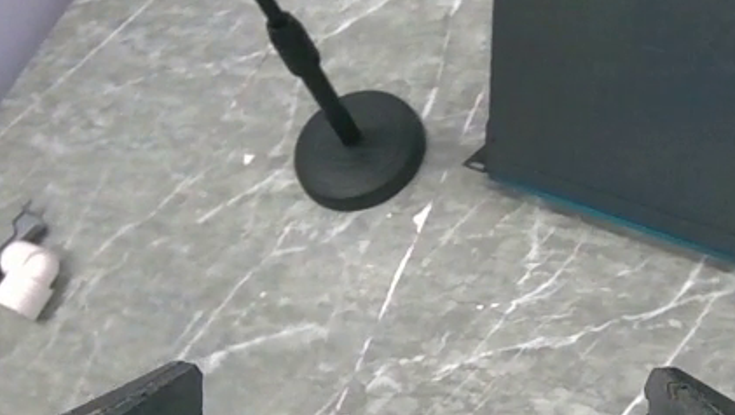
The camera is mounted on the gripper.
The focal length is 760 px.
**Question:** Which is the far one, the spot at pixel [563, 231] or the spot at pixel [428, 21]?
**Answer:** the spot at pixel [428, 21]

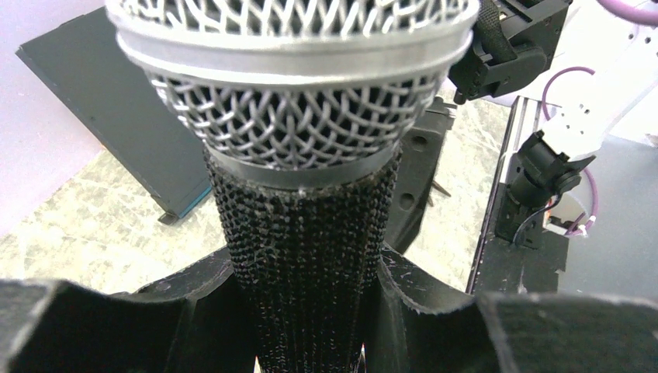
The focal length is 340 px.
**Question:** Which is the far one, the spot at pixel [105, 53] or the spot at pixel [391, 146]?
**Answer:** the spot at pixel [105, 53]

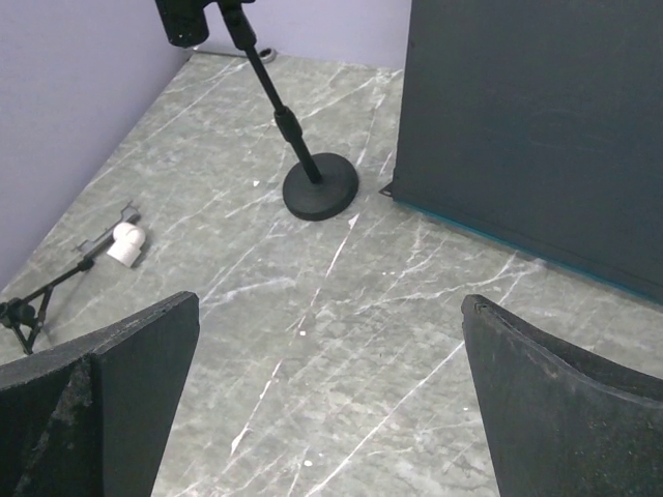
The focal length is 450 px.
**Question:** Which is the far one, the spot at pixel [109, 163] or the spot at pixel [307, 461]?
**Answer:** the spot at pixel [109, 163]

